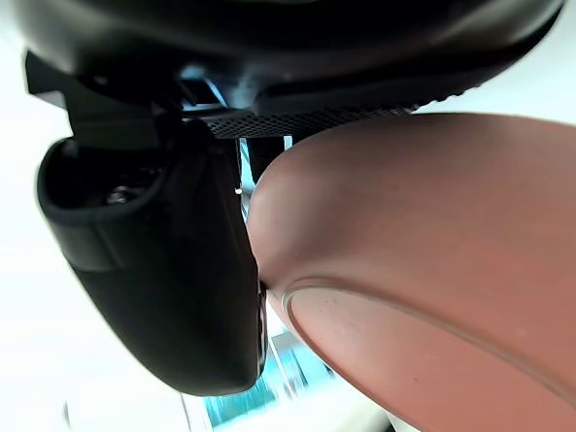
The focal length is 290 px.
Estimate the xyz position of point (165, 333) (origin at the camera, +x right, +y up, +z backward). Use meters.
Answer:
(-0.027, -0.026, -0.065)

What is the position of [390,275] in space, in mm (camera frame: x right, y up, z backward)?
(25, -14, -71)

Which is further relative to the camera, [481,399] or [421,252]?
[481,399]

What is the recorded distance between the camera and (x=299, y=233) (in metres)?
0.089

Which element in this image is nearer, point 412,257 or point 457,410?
point 412,257

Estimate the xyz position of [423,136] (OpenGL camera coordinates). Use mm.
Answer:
(31, 18, -68)

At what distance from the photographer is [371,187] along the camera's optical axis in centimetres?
7.4

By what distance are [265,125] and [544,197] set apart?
0.214 ft

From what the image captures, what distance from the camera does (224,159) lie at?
67 mm

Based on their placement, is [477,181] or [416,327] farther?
[416,327]

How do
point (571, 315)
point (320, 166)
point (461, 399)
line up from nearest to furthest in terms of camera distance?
point (571, 315), point (320, 166), point (461, 399)

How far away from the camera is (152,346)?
0.067m

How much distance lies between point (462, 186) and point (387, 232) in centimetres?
1.9

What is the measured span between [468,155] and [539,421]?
87mm

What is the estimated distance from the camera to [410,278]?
0.224 ft

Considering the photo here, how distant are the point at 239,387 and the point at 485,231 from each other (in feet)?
0.243

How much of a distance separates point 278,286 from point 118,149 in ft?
0.214

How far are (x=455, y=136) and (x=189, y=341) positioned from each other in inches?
2.99

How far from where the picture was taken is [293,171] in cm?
8.9

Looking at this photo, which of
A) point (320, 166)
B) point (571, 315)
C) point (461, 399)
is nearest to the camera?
point (571, 315)

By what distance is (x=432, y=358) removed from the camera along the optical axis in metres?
0.094

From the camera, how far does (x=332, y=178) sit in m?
0.080

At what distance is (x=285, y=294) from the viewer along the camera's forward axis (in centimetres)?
10.2
